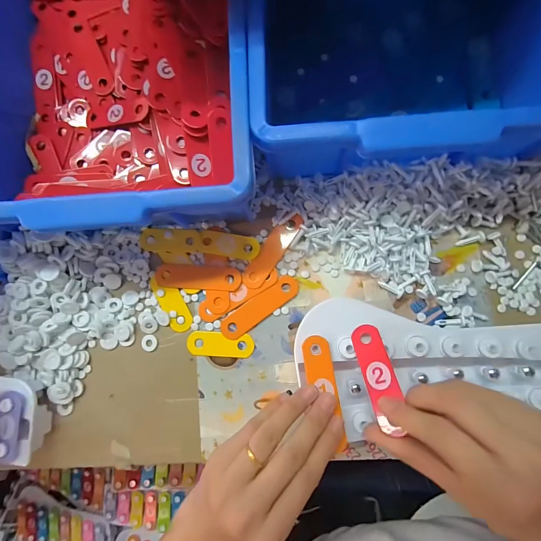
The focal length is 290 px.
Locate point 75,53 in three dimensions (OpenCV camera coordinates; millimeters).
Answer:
(-197, -219, 292)

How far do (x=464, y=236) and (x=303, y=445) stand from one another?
230mm

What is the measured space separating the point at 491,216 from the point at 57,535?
95.3cm

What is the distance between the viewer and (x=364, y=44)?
0.296m

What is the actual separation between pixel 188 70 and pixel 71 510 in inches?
33.41

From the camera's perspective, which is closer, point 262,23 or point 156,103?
point 262,23

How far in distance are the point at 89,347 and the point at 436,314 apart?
1.105ft

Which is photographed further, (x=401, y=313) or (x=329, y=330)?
(x=401, y=313)

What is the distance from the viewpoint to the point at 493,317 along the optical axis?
0.264 meters

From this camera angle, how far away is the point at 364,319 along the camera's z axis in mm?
240

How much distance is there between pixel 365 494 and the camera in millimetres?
282

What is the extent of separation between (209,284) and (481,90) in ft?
1.051

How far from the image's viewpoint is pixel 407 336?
9.36 inches

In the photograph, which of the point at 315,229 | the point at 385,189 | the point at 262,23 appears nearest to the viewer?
the point at 262,23

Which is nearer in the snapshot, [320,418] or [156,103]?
[320,418]

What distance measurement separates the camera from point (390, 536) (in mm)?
228

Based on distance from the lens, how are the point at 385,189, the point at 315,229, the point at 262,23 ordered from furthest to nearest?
1. the point at 315,229
2. the point at 385,189
3. the point at 262,23

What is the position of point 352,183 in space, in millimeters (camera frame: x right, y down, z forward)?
(74, -78, 259)

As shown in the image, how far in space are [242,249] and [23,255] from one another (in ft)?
0.668

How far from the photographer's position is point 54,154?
0.940 feet

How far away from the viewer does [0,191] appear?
264mm

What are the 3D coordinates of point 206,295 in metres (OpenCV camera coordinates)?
(-0.063, 0.024, 0.283)

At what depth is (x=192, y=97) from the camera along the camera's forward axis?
9.77 inches
